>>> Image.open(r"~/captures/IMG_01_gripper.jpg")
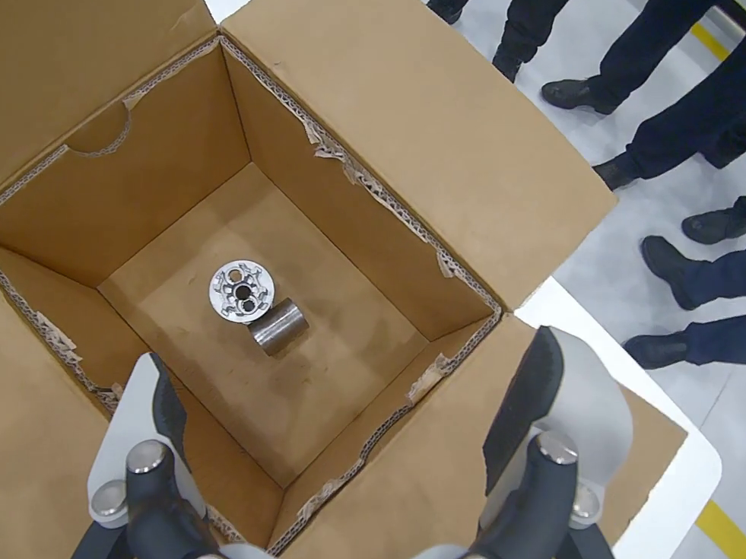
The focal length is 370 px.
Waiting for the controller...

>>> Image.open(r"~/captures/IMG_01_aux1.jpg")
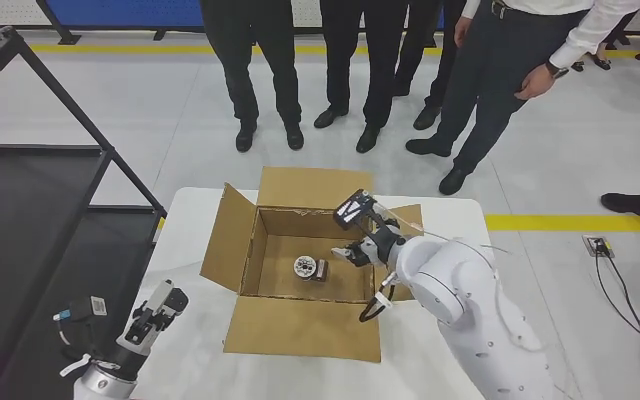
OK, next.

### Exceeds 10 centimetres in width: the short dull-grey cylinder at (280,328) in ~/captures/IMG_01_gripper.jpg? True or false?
False.

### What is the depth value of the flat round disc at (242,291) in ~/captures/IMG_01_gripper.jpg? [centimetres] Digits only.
33.2

